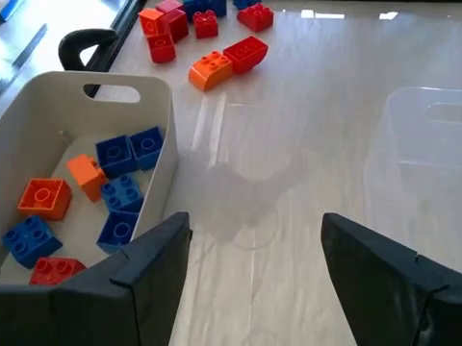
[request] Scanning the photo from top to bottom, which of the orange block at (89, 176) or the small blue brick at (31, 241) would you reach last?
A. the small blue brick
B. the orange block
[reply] A.
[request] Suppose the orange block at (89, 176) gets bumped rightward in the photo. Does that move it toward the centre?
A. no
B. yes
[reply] B.
